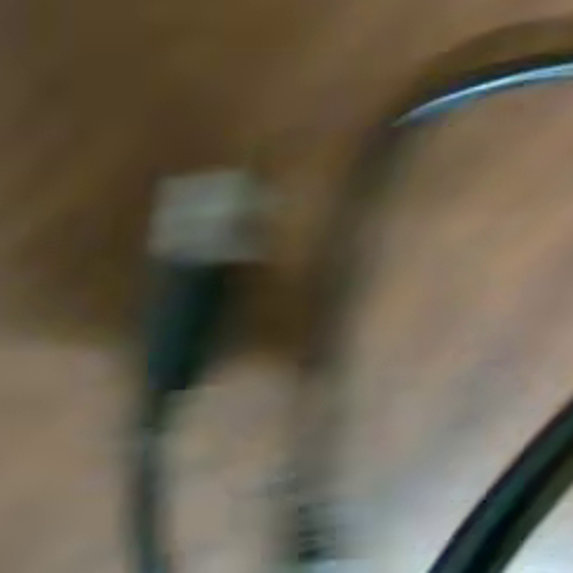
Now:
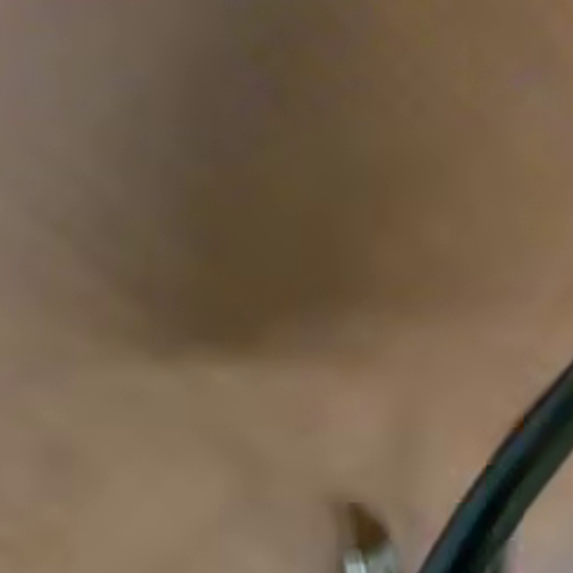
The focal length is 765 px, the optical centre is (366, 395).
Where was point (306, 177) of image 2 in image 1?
out of view
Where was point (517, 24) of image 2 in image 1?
out of view
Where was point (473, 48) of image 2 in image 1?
out of view
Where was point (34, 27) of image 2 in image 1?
out of view
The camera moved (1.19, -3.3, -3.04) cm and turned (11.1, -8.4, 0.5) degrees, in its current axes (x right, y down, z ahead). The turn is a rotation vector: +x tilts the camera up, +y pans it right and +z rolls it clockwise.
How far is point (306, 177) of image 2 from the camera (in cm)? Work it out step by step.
In image 1: out of view, so can't triangulate
Depth by eye ≈ 15.9 cm
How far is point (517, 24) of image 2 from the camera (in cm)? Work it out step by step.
In image 1: out of view, so can't triangulate
Depth by eye ≈ 15.6 cm
